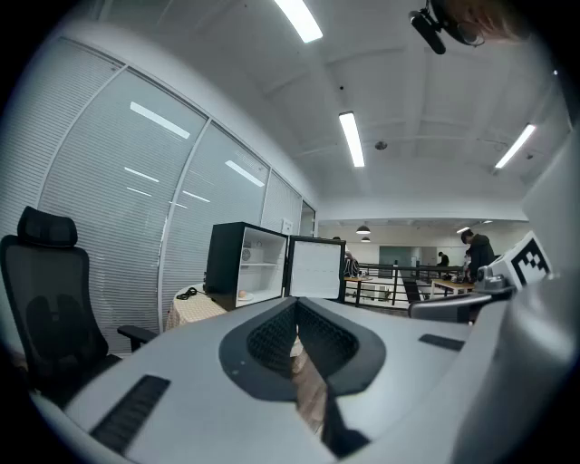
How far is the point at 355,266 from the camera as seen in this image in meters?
2.569

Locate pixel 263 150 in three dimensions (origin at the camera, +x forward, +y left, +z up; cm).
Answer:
(191.5, 44.3, 126.6)

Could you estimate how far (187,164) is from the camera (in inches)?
39.78

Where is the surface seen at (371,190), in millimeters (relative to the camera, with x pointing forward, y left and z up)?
(3184, -2043, 1086)

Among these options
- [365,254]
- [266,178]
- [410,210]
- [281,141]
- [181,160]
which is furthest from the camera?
[365,254]

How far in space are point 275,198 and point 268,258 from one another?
140.0cm

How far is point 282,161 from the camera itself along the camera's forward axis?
237.5 cm

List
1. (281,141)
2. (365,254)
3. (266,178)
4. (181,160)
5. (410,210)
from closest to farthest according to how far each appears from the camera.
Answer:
(181,160) < (266,178) < (281,141) < (410,210) < (365,254)

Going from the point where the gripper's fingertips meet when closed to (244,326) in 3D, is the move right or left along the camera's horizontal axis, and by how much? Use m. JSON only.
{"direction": "left", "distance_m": 0.034}

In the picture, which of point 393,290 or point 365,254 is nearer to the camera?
point 393,290

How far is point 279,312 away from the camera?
8.3 cm

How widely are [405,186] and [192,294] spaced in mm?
4292

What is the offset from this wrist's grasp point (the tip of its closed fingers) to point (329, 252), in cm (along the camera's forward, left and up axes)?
(87.2, -26.7, -9.2)

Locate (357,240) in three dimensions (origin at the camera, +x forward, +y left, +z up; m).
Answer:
(4.333, -2.191, -0.266)

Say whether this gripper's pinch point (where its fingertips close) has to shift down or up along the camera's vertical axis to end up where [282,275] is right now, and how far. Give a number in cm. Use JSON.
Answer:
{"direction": "down", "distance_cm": 25.3}

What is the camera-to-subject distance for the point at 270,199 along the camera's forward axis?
2.109 meters

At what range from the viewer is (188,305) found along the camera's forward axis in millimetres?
575

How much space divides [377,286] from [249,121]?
4.442 m

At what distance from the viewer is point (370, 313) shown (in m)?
0.073

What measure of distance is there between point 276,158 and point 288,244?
1.875 meters

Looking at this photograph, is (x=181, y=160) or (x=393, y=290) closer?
(x=181, y=160)

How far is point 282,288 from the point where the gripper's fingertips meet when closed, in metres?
0.914

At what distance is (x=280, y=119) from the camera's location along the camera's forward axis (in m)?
2.096

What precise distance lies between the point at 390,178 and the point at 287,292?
3.732 m

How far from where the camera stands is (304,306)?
94mm

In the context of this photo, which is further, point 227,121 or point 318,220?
point 318,220

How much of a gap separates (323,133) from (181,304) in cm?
318.1
